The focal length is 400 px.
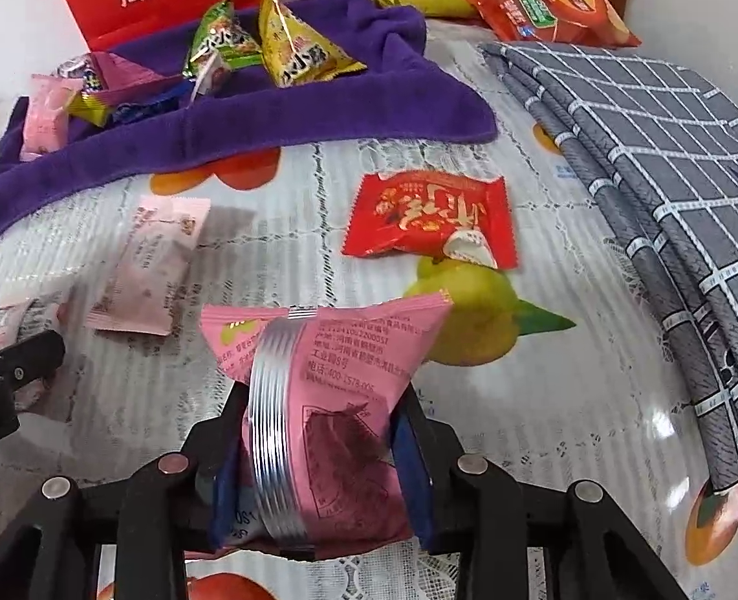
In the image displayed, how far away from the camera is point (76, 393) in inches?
5.55

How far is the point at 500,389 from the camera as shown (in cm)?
14.3

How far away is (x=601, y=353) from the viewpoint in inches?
5.86

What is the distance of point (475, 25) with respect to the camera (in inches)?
13.41

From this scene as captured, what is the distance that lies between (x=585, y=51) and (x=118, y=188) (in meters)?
0.381

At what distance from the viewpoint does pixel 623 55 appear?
0.846 feet

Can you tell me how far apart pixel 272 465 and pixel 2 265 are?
0.261 m

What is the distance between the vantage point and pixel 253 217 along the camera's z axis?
19.3cm

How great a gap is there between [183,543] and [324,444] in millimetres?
37

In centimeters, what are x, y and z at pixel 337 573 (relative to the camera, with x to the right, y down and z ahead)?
(-0.8, 9.2, 11.0)

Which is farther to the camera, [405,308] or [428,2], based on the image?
[428,2]

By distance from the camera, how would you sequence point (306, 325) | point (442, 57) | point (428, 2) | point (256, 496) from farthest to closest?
point (428, 2), point (442, 57), point (306, 325), point (256, 496)

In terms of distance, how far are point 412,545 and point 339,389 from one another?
0.072 m

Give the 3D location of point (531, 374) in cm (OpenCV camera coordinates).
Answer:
(6.4, 2.9, 14.6)

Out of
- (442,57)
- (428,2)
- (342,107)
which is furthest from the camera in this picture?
(428,2)

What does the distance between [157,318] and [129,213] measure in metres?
0.090

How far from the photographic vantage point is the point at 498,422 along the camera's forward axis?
136mm

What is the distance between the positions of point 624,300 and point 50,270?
31.4cm

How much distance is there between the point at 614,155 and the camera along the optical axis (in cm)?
17.4

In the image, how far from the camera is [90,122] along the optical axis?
235 mm

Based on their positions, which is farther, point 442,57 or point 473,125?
point 442,57

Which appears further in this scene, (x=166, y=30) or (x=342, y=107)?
(x=166, y=30)

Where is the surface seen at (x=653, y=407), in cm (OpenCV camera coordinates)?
(12.3, 4.6, 13.3)
